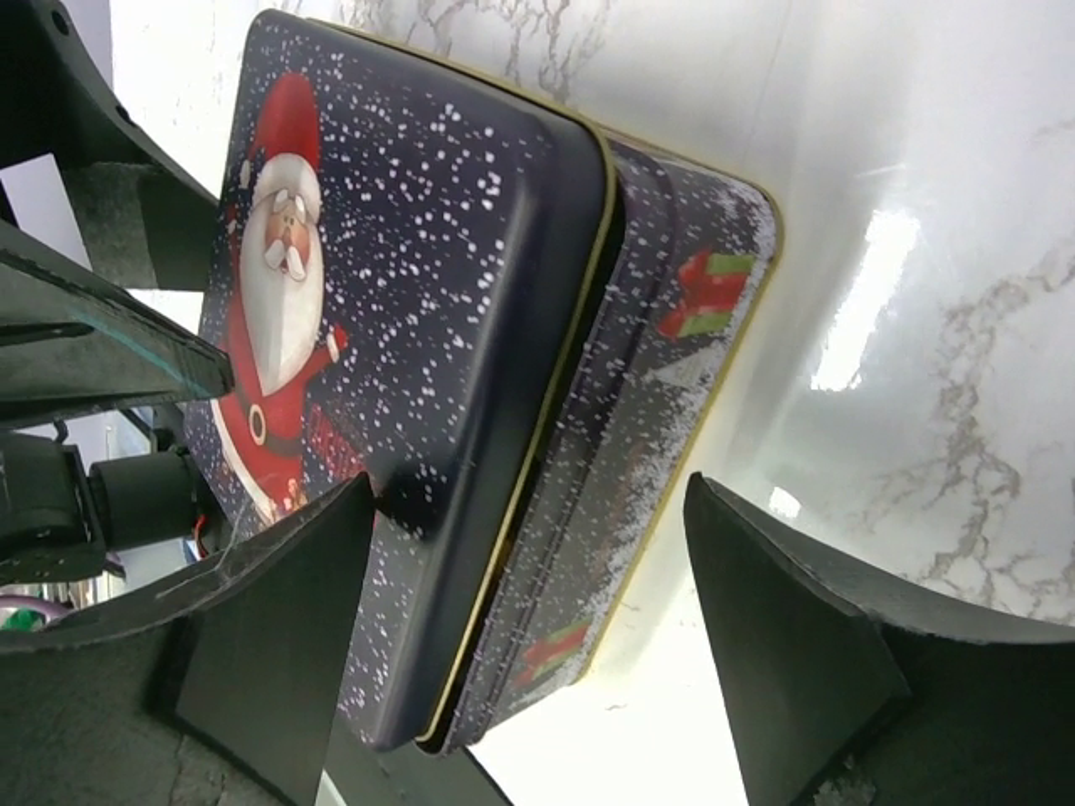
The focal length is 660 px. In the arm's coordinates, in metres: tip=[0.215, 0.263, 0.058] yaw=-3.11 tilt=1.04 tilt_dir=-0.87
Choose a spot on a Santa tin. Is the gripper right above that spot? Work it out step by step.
Santa tin: pixel (479, 301)
Going straight down, the gripper lands at: (526, 495)
Gap right in the image ≈ 0.011 m (measured parallel to the ground, though from here the point appears left of the landing spot)
Gap up in the image ≈ 0.043 m
Image right, in the arm's axes = (cos(yaw), sin(yaw)) = (cos(-3.11), sin(-3.11)) = (-1.000, -0.032)
Image up, in the arm's axes = (-sin(yaw), cos(yaw)) = (0.032, -1.000)
Move = gap right × image right + gap up × image up = 0.011 × (-1.000, -0.032) + 0.043 × (0.032, -1.000) = (-0.010, -0.043) m
Goal = tip + move = (0.215, 0.263) + (-0.010, -0.043) = (0.205, 0.220) m
Length of the move = √((-0.010)² + (-0.043)²) = 0.044 m
Lined up (within 0.02 m)? 0.044 ≥ 0.02, so no
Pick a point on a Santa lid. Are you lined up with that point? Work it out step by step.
Santa lid: pixel (286, 135)
Going straight down, the gripper lands at: (526, 495)
Gap right in the image ≈ -0.075 m
Gap up in the image ≈ 0.090 m
Image right, in the arm's axes = (cos(yaw), sin(yaw)) = (cos(-3.11), sin(-3.11)) = (-1.000, -0.032)
Image up, in the arm's axes = (-sin(yaw), cos(yaw)) = (0.032, -1.000)
Move = gap right × image right + gap up × image up = -0.075 × (-1.000, -0.032) + 0.090 × (0.032, -1.000) = (0.078, -0.088) m
Goal = tip + move = (0.215, 0.263) + (0.078, -0.088) = (0.293, 0.175) m
Length of the move = √(0.078² + (-0.088)²) = 0.118 m
Lined up (within 0.02 m)? 0.118 ≥ 0.02, so no
